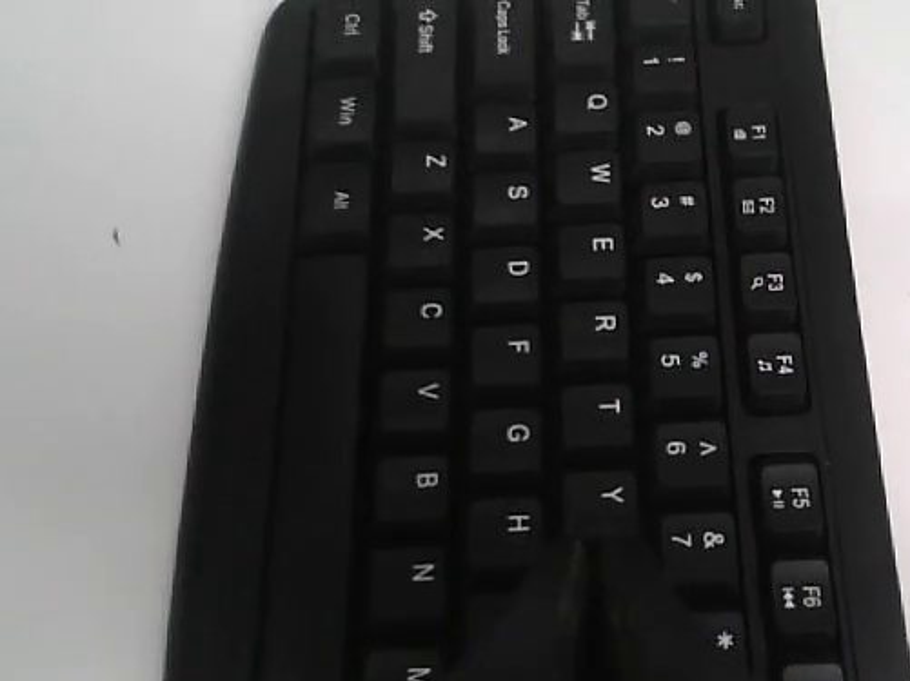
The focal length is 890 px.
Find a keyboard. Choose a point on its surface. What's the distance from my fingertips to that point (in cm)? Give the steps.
Where the fingertips would meet: pixel (591, 650), depth ≈ 12.0 cm
Keyboard: pixel (534, 291), depth ≈ 19.5 cm
Ahead = object depth − fingertip depth = 19.5 − 12.0 = 7.5 cm
Right of the fingertips ≈ -1.1 cm
Down from the fingertips ≈ -5.7 cm
Distance = √(ahead² + right² + down²) = √(7.5² + (-1.1)² + (-5.7)²) = 9.5 cm
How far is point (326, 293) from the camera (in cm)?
19.8
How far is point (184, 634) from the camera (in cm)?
17.9
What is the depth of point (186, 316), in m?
0.22
